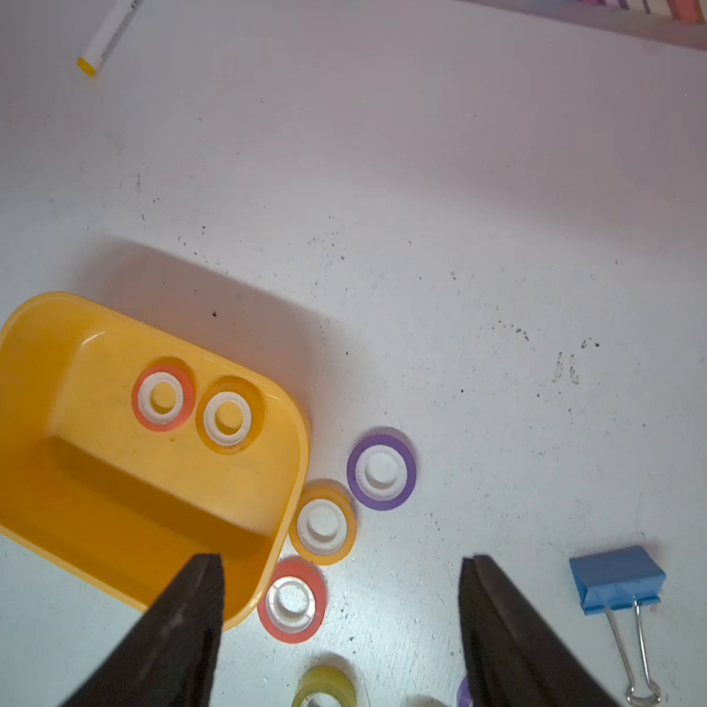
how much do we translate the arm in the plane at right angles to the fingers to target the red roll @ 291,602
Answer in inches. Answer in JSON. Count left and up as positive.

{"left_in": 2.0, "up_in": -8.5}

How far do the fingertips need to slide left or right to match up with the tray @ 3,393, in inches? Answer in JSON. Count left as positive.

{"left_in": 11.0}

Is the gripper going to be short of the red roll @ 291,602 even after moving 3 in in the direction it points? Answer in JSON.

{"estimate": true}

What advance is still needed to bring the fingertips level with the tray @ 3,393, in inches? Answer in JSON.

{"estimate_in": 8.0}

